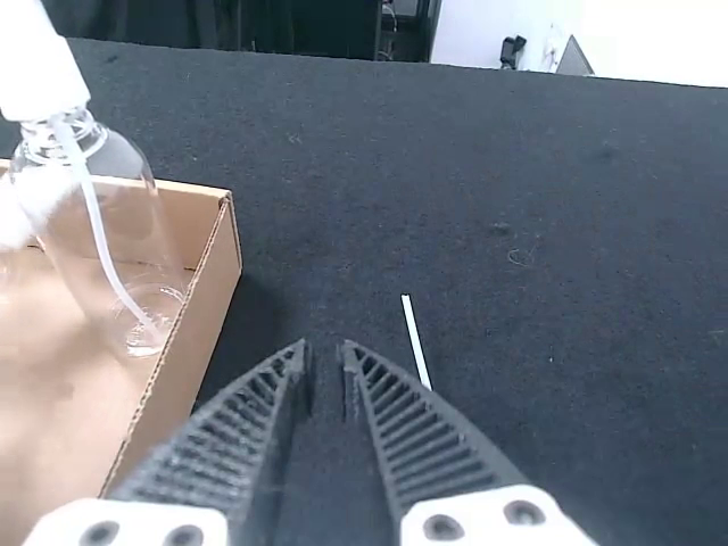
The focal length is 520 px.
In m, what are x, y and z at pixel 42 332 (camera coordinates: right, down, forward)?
(-0.150, 0.031, 0.247)

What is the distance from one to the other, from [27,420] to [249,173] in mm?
178

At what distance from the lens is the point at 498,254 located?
0.291 metres

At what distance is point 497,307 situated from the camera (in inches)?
10.54

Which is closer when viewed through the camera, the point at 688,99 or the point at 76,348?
the point at 76,348

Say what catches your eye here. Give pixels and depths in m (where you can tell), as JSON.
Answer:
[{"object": "thin white tube", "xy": [418, 354], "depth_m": 0.246}, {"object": "box wall", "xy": [209, 286]}]

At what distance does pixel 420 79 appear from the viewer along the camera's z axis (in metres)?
0.402

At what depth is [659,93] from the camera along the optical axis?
0.399 meters

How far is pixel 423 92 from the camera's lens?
39.0 centimetres

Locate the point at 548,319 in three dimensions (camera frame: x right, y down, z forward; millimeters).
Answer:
(98, 27, 264)

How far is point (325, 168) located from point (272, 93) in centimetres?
9.1

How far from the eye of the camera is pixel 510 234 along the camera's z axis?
30.0 cm

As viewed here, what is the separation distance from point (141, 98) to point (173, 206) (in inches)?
6.81

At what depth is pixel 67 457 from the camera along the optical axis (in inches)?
8.32

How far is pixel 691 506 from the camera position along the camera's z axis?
0.208 m

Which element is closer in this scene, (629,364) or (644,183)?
(629,364)

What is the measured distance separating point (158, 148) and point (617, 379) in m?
0.296
